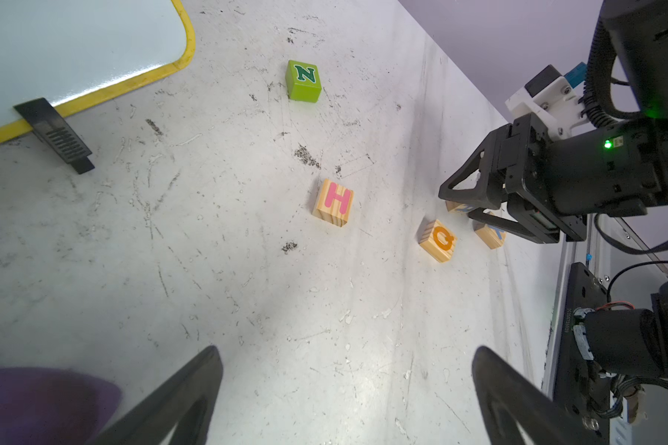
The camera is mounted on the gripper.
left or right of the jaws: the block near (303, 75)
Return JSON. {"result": "left"}
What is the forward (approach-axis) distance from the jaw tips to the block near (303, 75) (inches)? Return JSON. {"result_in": 8.4}
